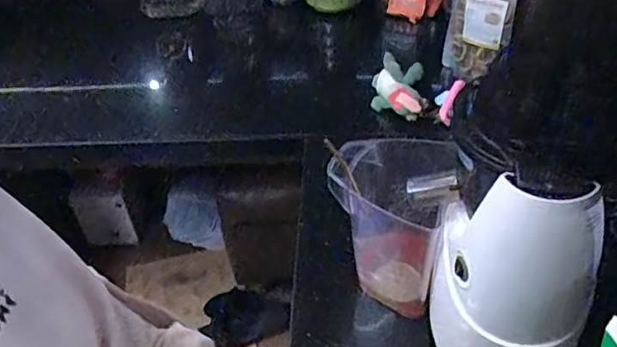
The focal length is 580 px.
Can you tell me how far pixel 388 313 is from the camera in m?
0.68

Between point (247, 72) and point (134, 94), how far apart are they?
296 millimetres

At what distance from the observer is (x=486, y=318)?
57.8 cm

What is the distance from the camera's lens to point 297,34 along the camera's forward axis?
1.23m

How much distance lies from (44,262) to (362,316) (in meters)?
0.47

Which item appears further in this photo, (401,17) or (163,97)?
(163,97)

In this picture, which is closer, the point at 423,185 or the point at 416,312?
the point at 423,185

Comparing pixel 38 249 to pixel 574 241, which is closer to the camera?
pixel 38 249

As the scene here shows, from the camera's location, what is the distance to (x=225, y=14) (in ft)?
4.06

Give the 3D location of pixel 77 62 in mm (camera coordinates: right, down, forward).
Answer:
(-521, -250, 1297)

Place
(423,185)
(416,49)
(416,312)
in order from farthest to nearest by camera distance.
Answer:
(416,49)
(416,312)
(423,185)

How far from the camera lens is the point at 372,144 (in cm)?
66.0

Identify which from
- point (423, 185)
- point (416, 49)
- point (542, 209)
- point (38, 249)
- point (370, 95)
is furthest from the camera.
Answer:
point (416, 49)

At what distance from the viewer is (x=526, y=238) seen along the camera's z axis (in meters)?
0.49

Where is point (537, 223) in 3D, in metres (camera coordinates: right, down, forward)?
(0.187, 0.041, 0.471)

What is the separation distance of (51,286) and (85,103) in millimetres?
1176

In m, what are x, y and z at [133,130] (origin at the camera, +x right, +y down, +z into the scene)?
(-0.433, -0.106, 1.421)

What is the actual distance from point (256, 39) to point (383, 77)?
40.2 cm

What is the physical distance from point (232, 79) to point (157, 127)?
0.778 feet

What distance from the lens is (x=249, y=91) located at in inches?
51.23

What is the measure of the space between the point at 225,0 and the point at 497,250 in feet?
2.90

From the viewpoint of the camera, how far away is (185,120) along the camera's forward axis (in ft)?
4.53

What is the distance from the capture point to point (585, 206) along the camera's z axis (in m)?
0.43
